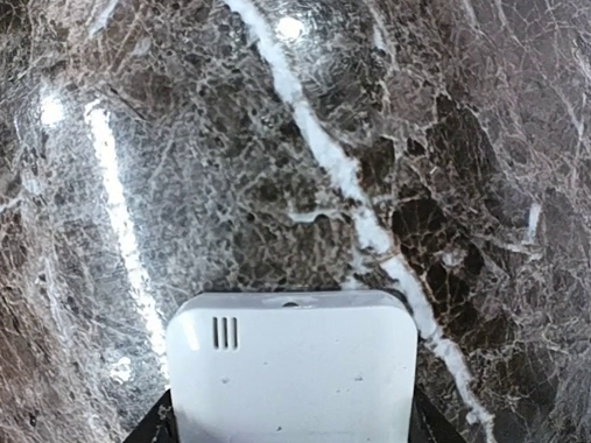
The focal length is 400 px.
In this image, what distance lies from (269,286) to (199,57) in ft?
0.19

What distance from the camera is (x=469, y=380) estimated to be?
0.322ft

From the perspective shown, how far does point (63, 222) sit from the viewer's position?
94mm

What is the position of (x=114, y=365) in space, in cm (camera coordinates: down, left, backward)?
(4.0, 4.9, -9.7)

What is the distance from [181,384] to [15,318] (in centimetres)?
6.3

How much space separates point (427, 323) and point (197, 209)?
6.4 centimetres

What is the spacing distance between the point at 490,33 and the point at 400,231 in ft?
0.20

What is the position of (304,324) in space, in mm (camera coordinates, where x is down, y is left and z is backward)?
(20, -2, -75)

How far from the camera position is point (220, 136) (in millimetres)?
93

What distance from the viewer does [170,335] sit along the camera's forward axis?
0.08 m

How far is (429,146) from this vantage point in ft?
0.31

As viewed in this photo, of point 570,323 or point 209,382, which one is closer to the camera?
point 209,382

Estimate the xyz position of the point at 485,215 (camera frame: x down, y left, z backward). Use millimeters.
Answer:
(-1, -49, -95)

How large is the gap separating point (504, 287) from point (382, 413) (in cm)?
4.8

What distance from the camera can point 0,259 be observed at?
9.5 centimetres

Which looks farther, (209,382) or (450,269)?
(450,269)

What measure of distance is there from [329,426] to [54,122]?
0.333ft

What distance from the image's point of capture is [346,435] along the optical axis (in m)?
0.08

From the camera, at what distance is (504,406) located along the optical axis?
0.10 metres

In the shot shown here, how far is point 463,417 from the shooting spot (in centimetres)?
9.9
